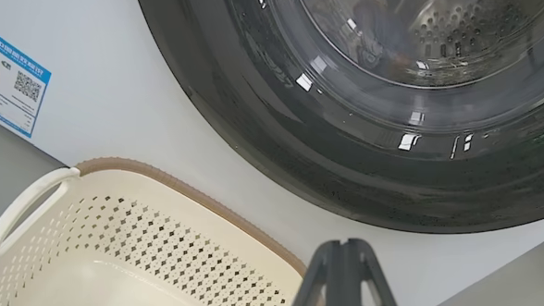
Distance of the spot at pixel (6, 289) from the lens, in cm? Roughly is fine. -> 43 cm
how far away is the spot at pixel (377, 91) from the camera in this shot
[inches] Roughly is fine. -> 15 in
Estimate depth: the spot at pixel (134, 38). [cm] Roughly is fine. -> 42 cm
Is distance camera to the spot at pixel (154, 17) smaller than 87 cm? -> Yes
